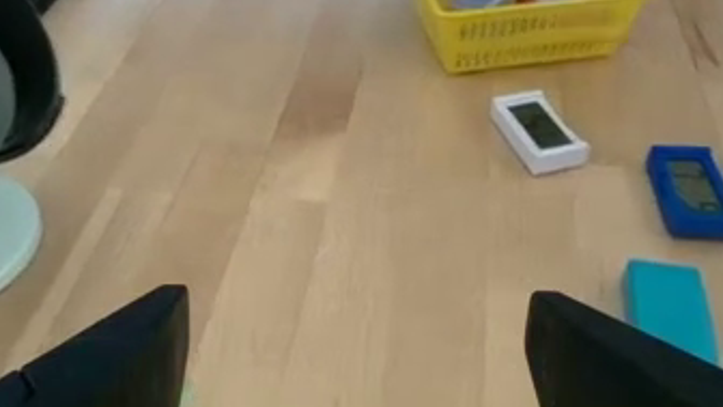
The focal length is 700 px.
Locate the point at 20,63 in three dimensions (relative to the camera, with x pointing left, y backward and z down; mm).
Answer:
(171, -333, -70)

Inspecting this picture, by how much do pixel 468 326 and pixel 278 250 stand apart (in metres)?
0.111

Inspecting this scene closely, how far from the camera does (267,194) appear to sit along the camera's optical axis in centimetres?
42.3

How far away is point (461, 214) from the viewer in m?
0.412

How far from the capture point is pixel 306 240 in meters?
0.396

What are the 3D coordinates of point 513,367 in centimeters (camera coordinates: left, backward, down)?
(-7.1, -34.0, 7.7)

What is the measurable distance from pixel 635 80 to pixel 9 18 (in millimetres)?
408

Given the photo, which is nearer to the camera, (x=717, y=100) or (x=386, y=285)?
(x=386, y=285)

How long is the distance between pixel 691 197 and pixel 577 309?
34.2 cm

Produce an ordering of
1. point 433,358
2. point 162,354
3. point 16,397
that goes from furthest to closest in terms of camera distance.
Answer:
point 433,358, point 162,354, point 16,397

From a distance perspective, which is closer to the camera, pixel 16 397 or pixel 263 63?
pixel 16 397

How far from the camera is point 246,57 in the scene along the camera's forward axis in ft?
1.748

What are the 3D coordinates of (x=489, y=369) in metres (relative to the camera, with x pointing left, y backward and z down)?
(-0.060, -0.338, 0.078)

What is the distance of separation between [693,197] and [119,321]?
38.4 centimetres

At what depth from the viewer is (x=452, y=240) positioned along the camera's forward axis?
1.306ft

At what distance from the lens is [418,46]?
0.544 m

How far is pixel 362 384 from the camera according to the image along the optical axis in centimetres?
33.1

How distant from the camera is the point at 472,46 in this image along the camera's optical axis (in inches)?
19.43

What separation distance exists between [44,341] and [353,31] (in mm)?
340

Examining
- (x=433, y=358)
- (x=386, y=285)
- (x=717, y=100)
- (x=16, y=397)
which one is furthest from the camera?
(x=717, y=100)

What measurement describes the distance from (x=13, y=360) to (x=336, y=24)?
357 millimetres

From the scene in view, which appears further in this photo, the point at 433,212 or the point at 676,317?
the point at 433,212

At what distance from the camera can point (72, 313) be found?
35.7 centimetres
